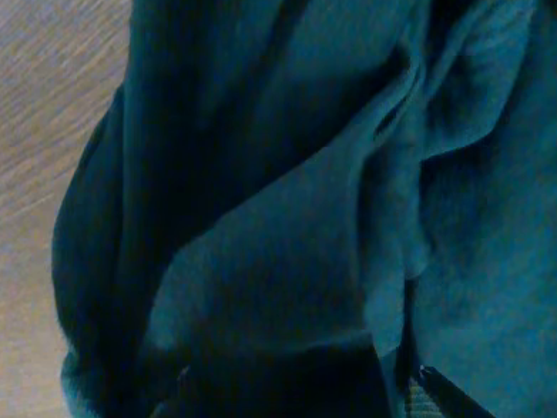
[request] Depth of the point at (399,82) from the viewer?
Options: 0.099 m | 0.205 m
[reply] 0.099 m
[request] Calculate the distance from the point at (487,327) to the point at (399,82).
Options: 0.235 m | 0.124 m | 0.035 m | 0.066 m
[reply] 0.066 m
[request] Tell me if the point at (16,200) is nearer to the camera than 0.5 m.
Options: Yes | No
[reply] Yes
